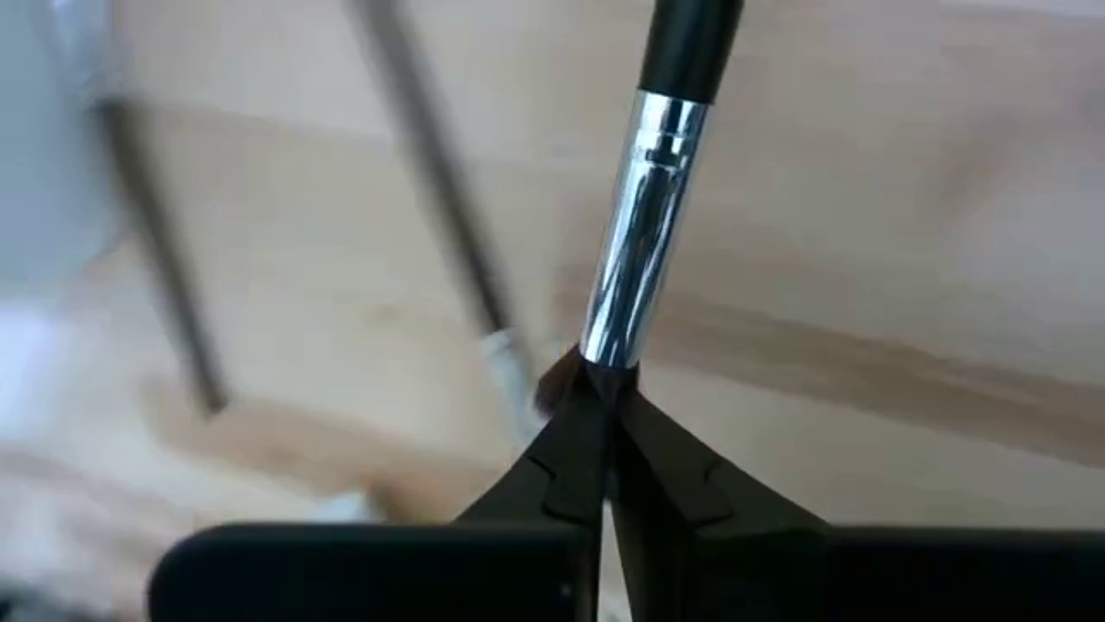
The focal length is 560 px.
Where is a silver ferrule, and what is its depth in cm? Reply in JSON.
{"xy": [669, 120], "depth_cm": 8.3}
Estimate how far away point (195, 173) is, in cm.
16.4
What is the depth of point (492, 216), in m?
0.15
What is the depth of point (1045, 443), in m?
0.13
